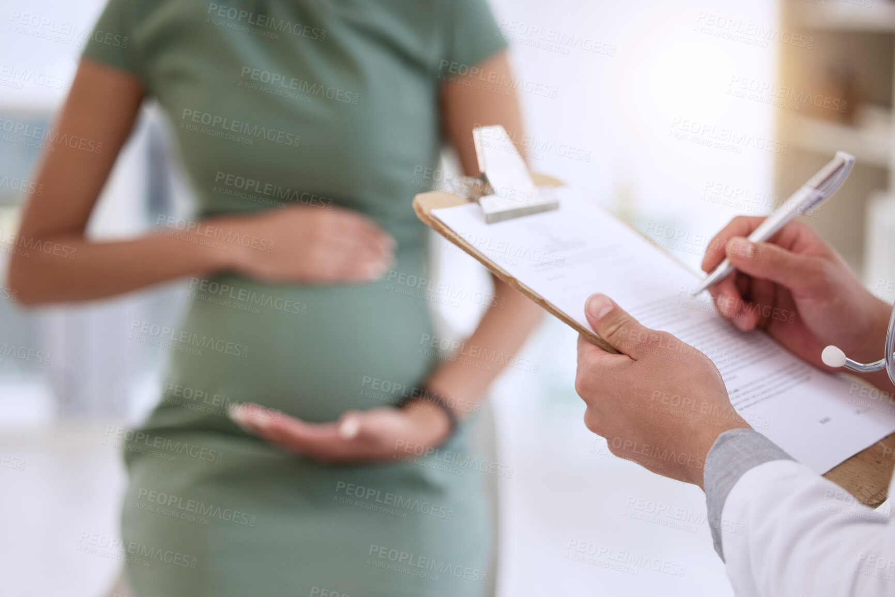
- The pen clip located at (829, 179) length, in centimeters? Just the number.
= 4.8
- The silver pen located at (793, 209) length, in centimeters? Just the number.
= 13.6
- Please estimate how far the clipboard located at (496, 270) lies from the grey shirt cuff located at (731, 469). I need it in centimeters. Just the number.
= 16.9
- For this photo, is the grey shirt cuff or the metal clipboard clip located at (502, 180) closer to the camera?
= grey shirt cuff
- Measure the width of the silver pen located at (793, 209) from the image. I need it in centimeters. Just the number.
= 1.2
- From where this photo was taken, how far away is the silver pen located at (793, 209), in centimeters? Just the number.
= 56.0
